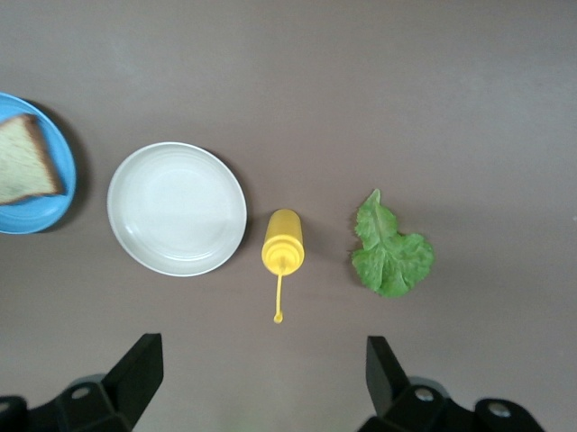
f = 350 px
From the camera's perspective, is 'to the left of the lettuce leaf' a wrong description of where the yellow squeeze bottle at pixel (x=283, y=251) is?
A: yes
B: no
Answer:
B: no
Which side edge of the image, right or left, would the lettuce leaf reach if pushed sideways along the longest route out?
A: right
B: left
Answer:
B: left
